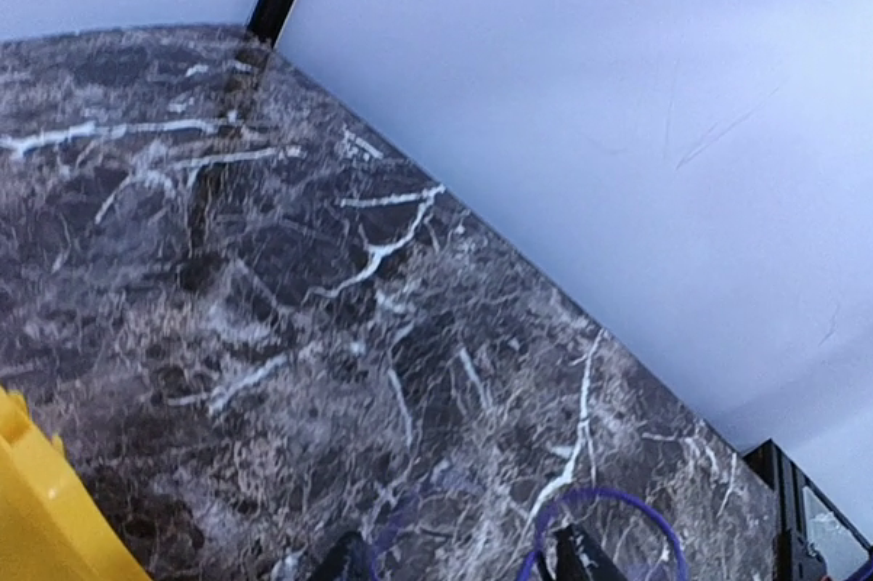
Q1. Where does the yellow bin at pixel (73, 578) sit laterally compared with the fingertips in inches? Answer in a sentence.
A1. The left-right offset of the yellow bin with respect to the end effector is 4.8in left.

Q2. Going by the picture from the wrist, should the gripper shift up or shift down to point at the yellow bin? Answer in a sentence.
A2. In this camera frame, the fingers aim at the yellow bin once they move down.

